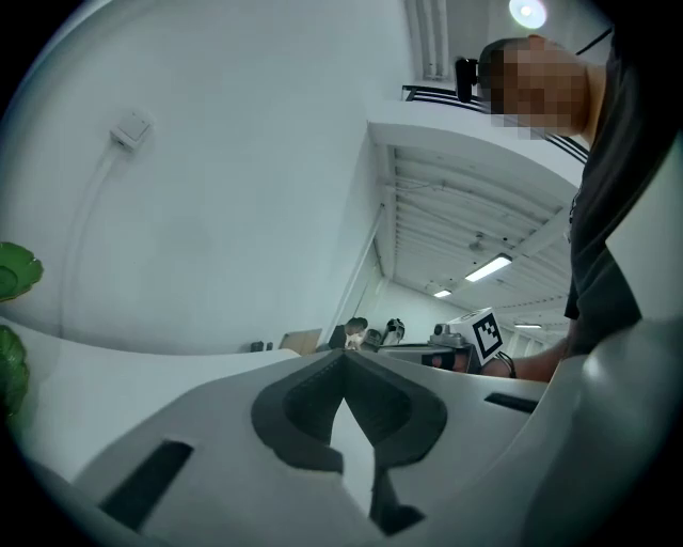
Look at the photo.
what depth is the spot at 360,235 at around 1715 mm
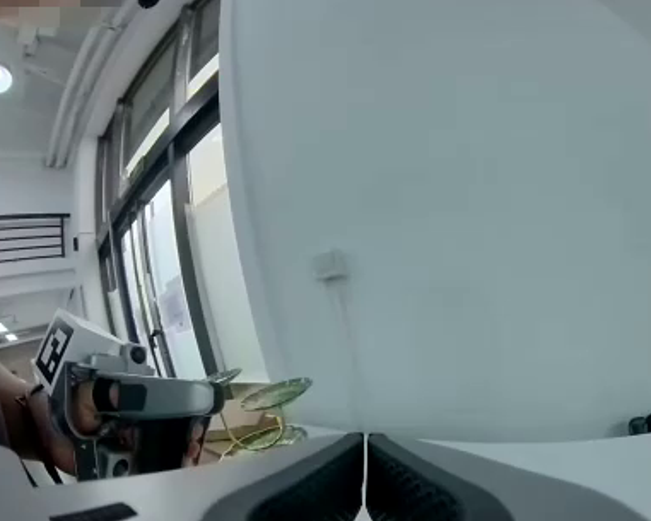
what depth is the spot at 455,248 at around 583 mm
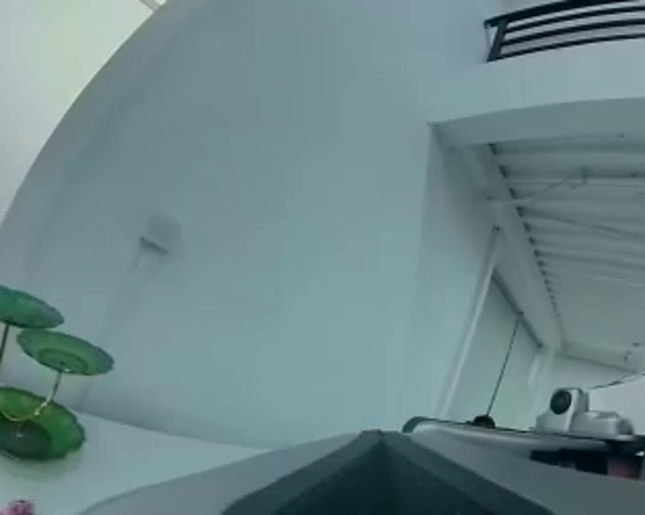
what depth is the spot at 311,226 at around 1136 mm
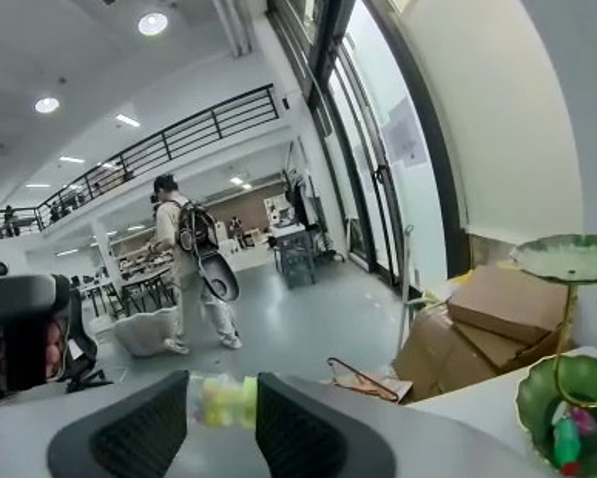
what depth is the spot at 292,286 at around 3262 mm
